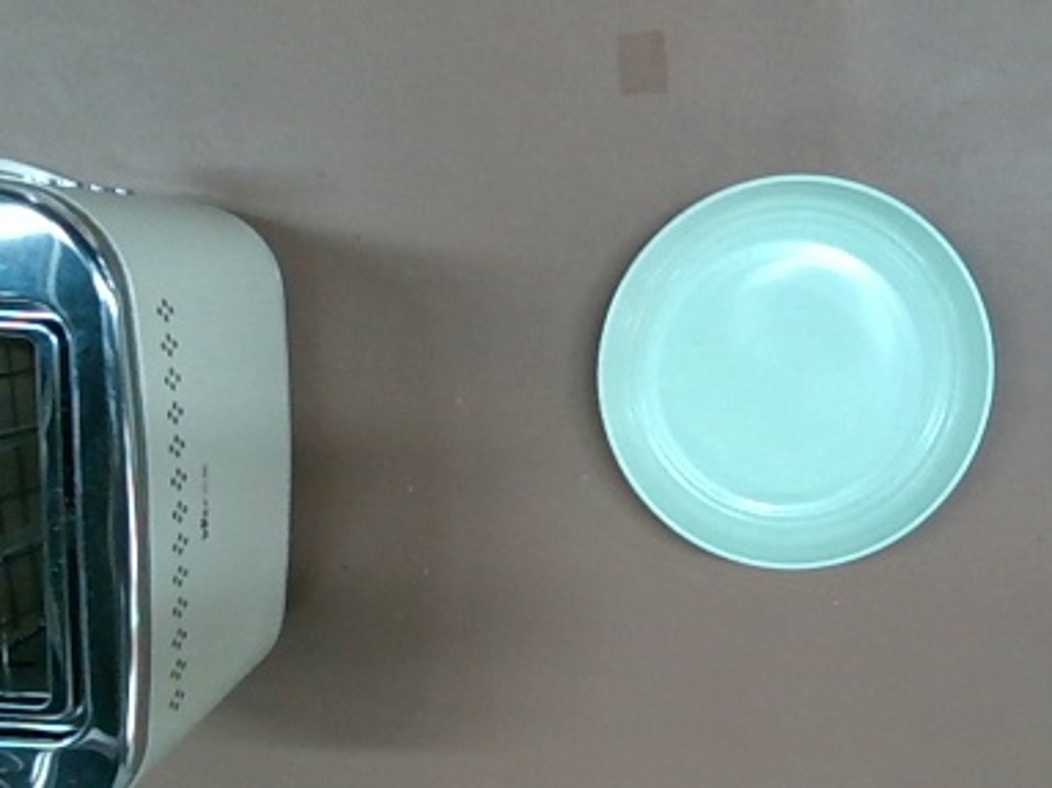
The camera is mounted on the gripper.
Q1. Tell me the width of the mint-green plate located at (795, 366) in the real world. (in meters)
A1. 0.199 m, roughly.

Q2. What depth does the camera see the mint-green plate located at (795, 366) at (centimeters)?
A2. 54.9 cm or so.

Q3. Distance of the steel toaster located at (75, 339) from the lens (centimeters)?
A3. About 37.1 cm from the camera.

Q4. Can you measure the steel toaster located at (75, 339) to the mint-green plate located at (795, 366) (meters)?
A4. Roughly 0.327 m.

